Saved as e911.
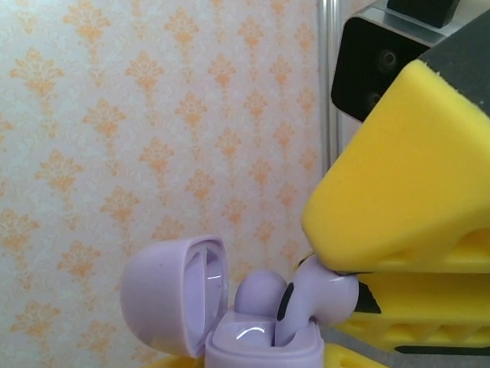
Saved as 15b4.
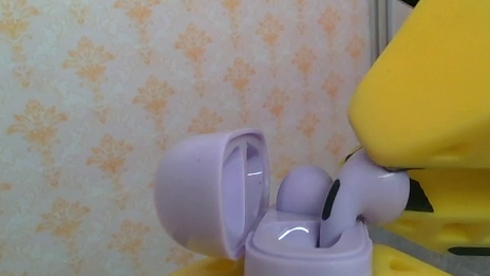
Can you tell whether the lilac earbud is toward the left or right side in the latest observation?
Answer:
right
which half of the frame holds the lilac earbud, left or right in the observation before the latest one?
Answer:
right
